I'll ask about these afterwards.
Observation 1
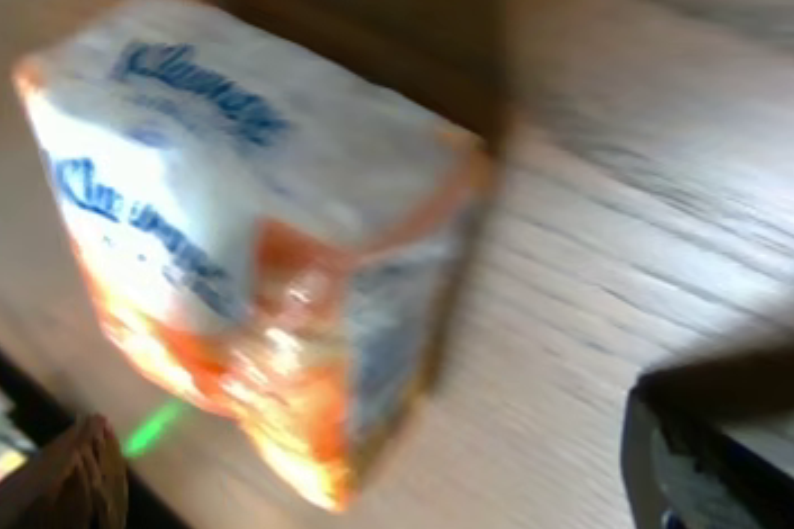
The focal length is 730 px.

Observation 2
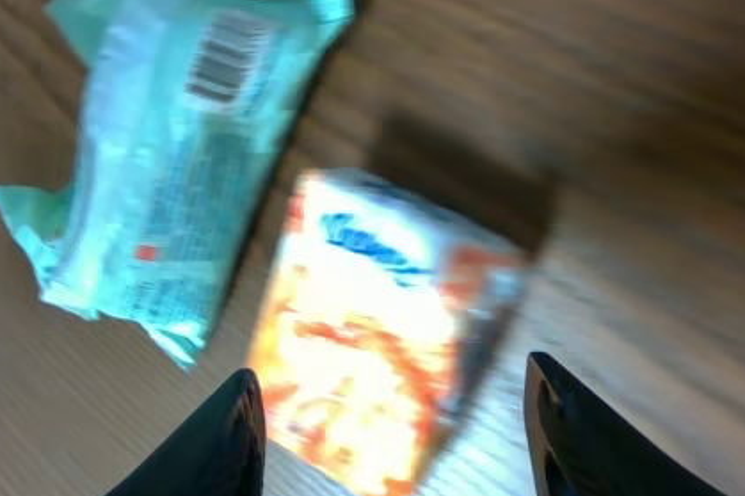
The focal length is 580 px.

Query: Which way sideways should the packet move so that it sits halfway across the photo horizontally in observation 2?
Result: right
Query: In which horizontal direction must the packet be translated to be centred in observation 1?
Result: right
